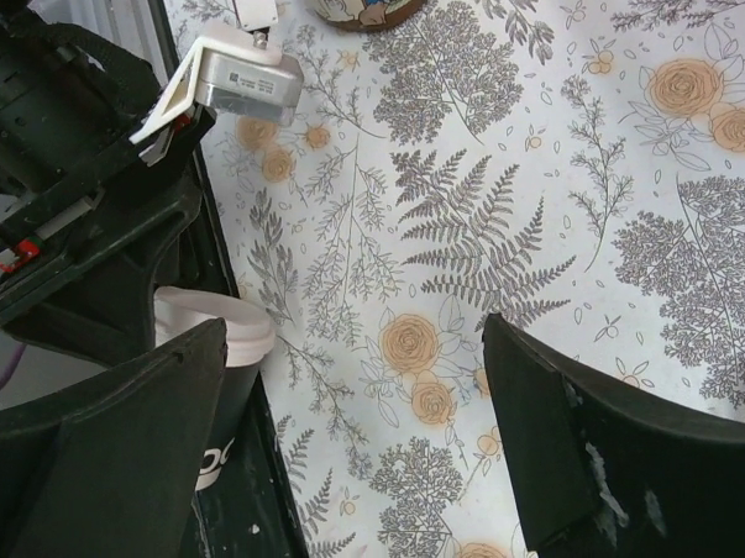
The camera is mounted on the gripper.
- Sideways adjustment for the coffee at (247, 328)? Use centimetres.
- Left by 7.0 centimetres.
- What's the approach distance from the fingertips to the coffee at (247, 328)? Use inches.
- Roughly 3.5 inches.
